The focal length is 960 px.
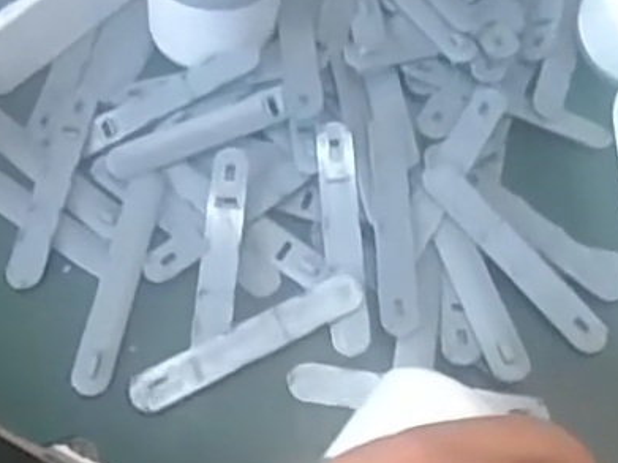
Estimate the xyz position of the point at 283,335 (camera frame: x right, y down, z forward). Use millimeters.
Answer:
(-10, 40, 369)

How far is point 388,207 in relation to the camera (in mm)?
382

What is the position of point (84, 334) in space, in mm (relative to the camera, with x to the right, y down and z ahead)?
(-86, 39, 369)

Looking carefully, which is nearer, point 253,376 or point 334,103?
point 253,376

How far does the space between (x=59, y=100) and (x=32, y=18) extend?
3.7 cm

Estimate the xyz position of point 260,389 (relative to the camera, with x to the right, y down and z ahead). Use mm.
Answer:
(-19, 60, 369)

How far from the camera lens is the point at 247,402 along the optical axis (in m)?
0.368

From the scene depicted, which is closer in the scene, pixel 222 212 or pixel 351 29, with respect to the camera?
pixel 222 212

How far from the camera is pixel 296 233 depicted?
39.0 centimetres

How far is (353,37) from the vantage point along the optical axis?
1.393 ft

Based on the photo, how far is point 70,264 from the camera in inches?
15.14

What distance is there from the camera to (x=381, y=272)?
0.371 m

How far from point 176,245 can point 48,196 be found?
58 millimetres

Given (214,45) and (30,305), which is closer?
(30,305)

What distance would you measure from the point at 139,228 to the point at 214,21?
0.100m

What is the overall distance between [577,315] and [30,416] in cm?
21.0

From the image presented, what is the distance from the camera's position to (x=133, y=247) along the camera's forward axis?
15.27 inches

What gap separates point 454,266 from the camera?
1.232 ft

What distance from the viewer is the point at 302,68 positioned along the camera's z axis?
0.407 meters

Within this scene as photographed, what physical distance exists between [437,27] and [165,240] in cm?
15.0

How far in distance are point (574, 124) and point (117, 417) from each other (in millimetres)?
222
